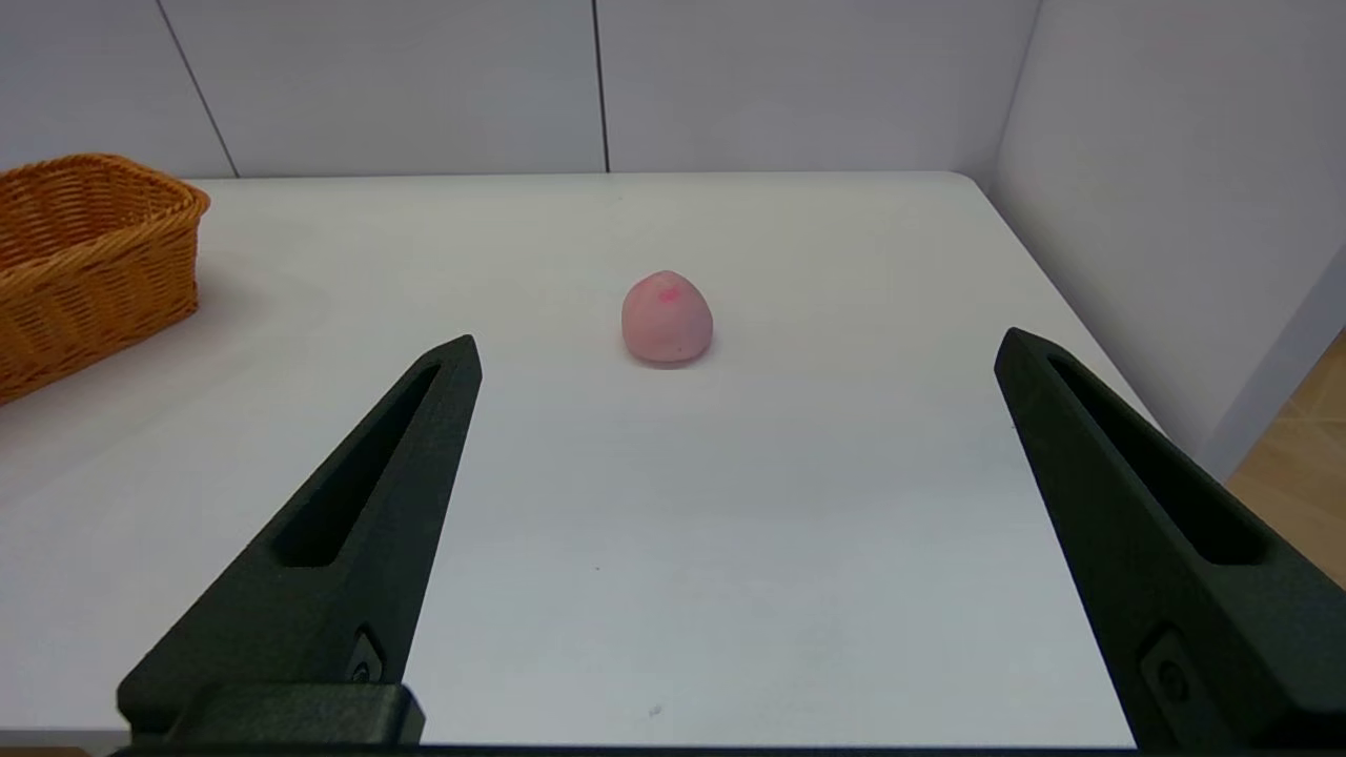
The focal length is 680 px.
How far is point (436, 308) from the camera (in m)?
0.494
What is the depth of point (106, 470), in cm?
37.2
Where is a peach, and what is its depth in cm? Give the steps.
Position in the image: (667, 318)
Edge pixels: (667, 270), (667, 368)
Apparent span = 368 - 270 = 98 px
Physical span ≈ 6.0 cm
Distance = focal length * physical span / apparent span = 680 * 6.0 / 98 = 41.6 cm
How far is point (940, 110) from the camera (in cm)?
64.4
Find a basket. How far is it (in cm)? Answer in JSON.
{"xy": [84, 251], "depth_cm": 41.1}
